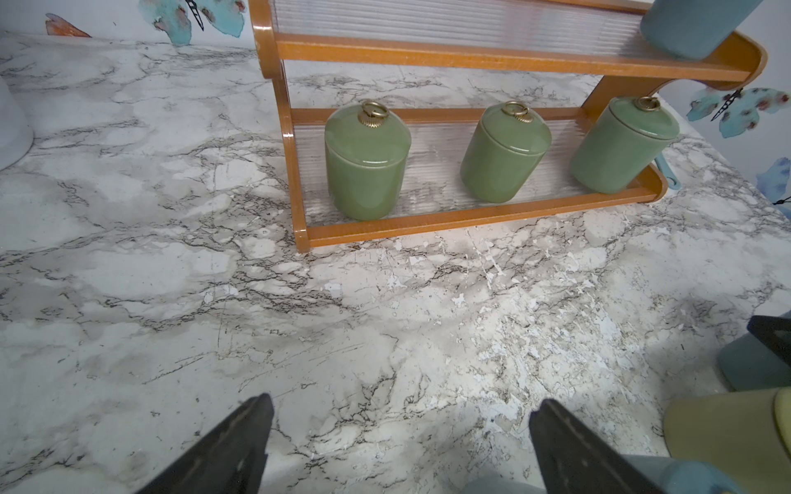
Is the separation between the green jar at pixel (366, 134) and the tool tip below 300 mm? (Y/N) Y.
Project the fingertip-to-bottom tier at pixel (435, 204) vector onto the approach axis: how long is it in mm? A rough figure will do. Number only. 256
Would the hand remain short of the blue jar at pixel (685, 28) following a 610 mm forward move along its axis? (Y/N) N.
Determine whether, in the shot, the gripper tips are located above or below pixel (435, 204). Below.
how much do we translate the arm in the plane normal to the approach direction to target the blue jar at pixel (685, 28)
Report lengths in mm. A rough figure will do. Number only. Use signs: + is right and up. (271, 147)
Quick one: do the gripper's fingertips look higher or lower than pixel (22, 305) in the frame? Lower.
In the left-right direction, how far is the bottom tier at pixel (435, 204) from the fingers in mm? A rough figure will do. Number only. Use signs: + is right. 43
